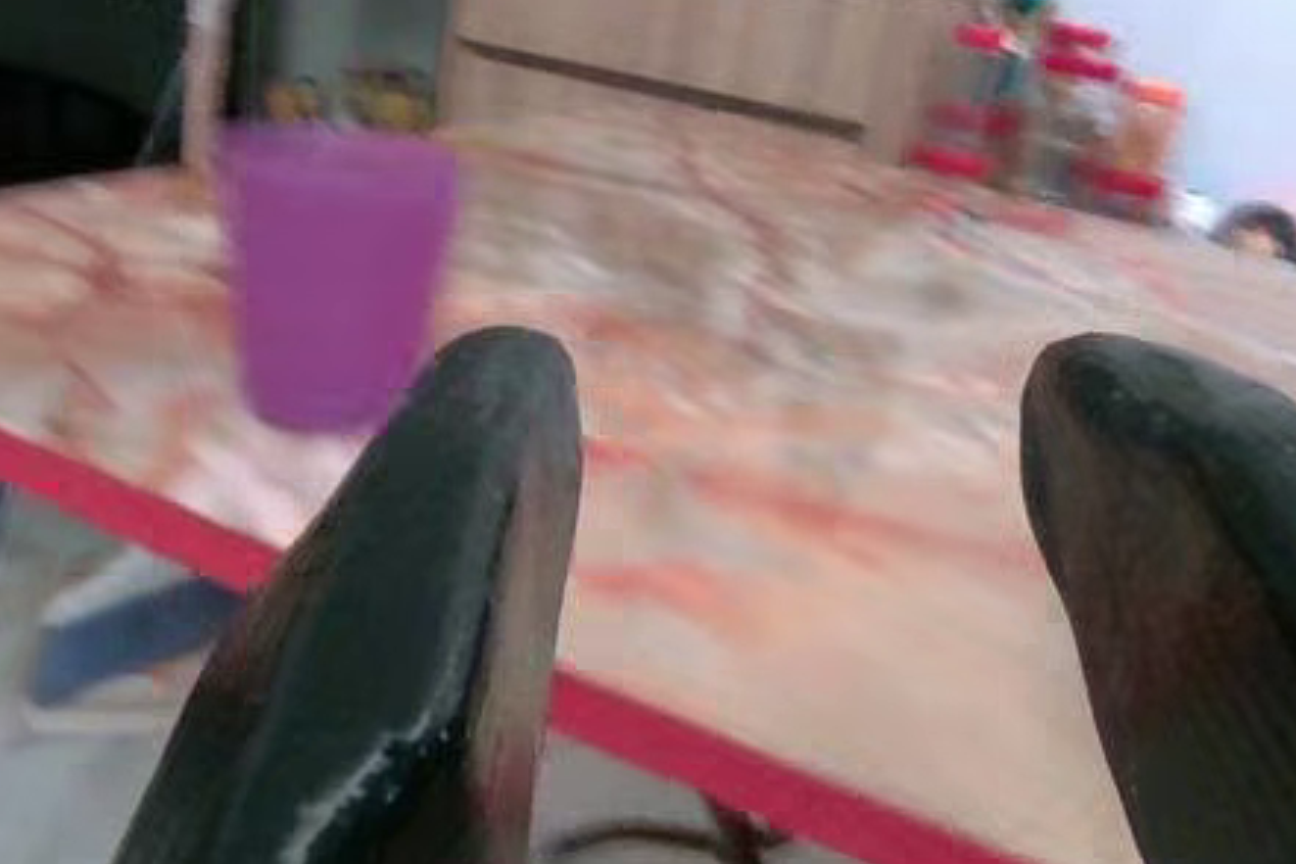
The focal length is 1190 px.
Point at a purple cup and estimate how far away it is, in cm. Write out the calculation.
Location: (330, 274)
Edges: (230, 279), (439, 279)
Span in the image = 439 - 230 = 209 px
Physical span ≈ 6.0 cm
Distance from the camera = focal length * physical span / span in the image = 1190 * 6.0 / 209 = 34.2 cm
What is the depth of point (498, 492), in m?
0.07
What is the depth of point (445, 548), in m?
0.06
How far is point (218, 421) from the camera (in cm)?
36.0
